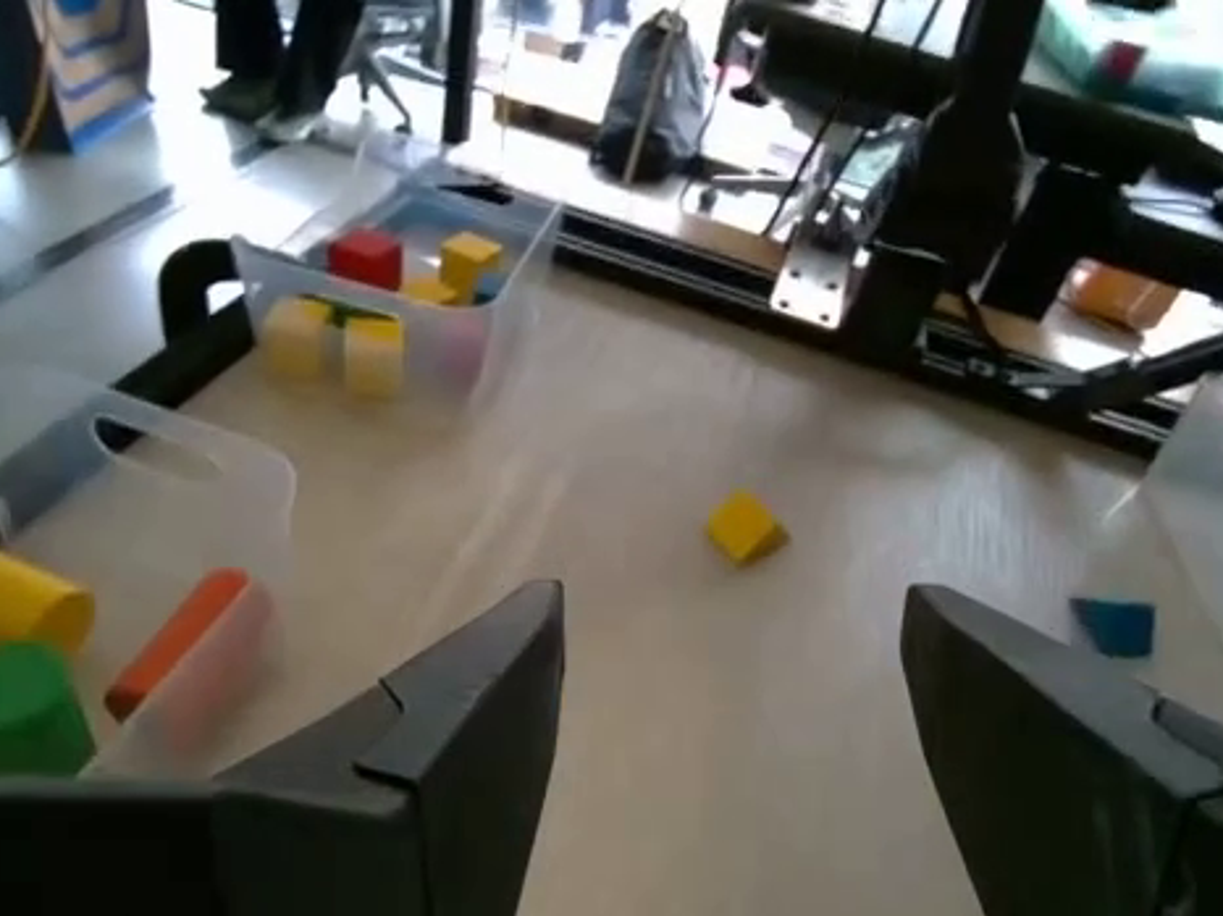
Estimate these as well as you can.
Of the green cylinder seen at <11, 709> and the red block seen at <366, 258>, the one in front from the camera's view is the green cylinder.
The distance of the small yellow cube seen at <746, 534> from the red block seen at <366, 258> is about twenty-six centimetres.
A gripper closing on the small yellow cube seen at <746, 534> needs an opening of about four centimetres.
